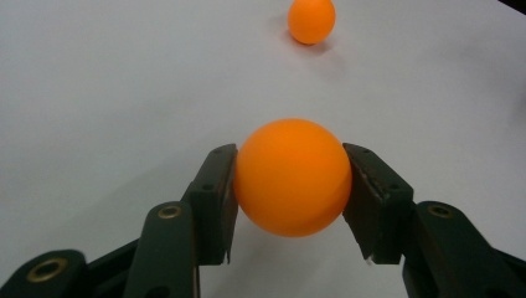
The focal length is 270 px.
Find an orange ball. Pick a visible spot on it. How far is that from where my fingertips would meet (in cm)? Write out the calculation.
Where the fingertips would meet: at (287, 164), depth ≈ 11.2 cm
Orange ball: at (293, 178), depth ≈ 7.4 cm
Forward = object depth - fingertip depth = 7.4 - 11.2 = -3.8 cm
Right of the fingertips ≈ -0.2 cm
Down from the fingertips ≈ 0.1 cm
Distance = √(forward² + right² + down²) = √((-3.8)² + (-0.2)² + 0.1²) = 3.8 cm
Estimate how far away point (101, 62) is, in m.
0.177
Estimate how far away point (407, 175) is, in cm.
17.8
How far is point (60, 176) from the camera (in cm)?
13.2
